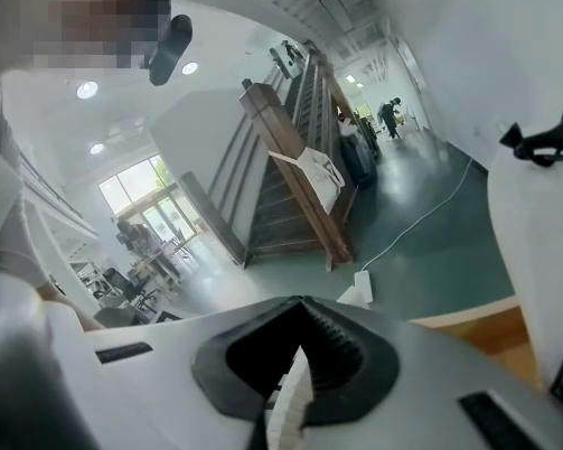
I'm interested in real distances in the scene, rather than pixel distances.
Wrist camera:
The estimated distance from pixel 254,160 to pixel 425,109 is 3.32 m.
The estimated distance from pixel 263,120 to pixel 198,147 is 1.62 m.
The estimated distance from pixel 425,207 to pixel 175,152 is 2.72 m.
